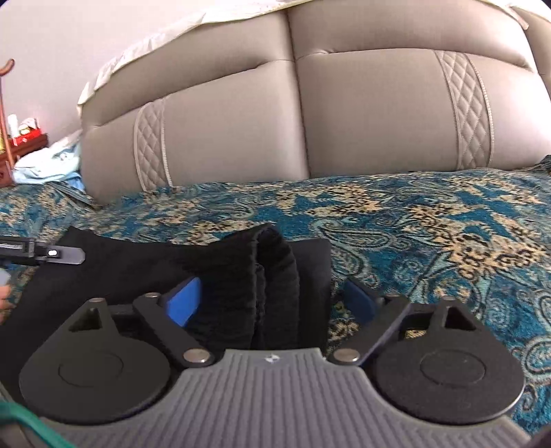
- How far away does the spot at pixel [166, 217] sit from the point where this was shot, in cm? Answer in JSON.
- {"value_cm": 33.4}
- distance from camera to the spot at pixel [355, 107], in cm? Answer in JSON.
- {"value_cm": 40.4}
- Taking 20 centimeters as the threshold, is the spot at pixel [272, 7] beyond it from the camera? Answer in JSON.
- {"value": true}
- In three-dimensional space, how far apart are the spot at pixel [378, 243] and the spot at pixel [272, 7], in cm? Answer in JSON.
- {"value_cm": 54.9}
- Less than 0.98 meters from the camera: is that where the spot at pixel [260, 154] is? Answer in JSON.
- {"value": true}
